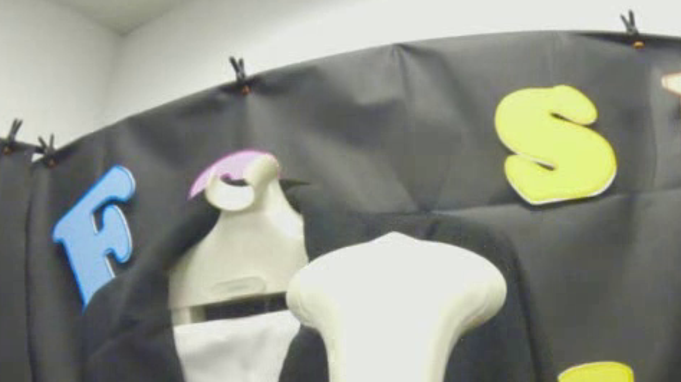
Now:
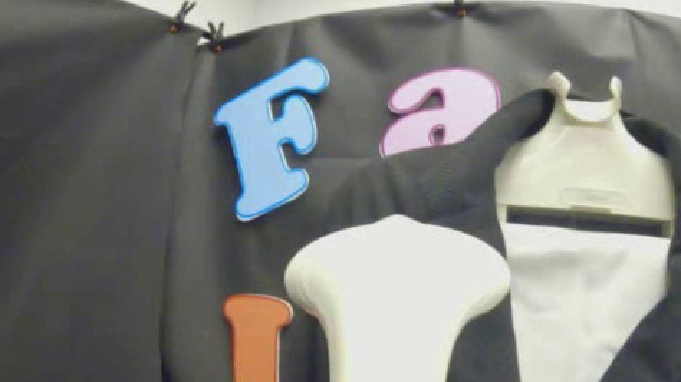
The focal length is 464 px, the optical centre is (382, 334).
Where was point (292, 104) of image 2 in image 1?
[109, 214]
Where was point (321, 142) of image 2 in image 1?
[136, 244]
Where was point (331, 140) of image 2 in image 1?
[144, 240]
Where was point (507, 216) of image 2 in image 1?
[190, 316]
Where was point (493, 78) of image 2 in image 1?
[271, 152]
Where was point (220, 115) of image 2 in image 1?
[56, 231]
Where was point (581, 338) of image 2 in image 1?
out of view
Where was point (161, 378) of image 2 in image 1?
out of view
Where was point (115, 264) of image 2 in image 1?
out of view
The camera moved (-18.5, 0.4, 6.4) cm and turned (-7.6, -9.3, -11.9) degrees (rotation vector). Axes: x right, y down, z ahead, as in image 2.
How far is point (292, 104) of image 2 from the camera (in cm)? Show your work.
Match in image 1: (109, 214)
Lens distortion: too large to triangulate
Estimated depth ~ 81.3 cm
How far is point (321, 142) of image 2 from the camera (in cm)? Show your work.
Match in image 1: (136, 244)
Lens distortion: too large to triangulate
Estimated depth ~ 80.6 cm
